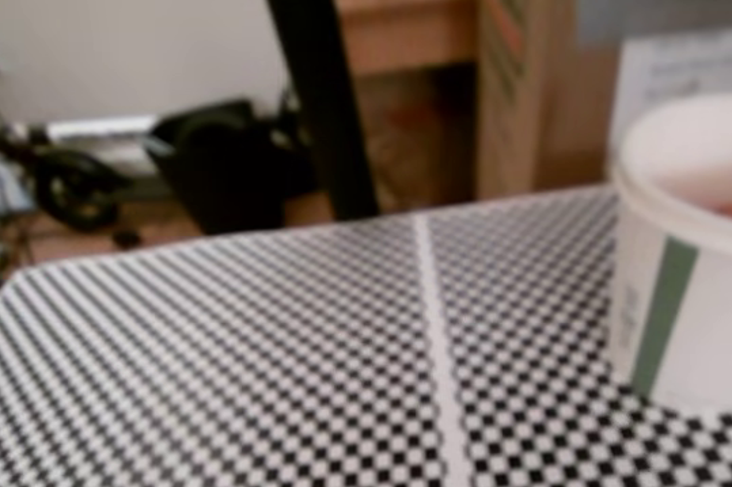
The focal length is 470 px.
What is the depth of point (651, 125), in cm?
18.3
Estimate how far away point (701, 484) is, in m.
0.172
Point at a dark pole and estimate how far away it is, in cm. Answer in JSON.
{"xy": [319, 98], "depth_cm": 26.8}
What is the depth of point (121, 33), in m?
1.487
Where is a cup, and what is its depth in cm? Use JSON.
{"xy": [727, 303], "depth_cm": 15.2}
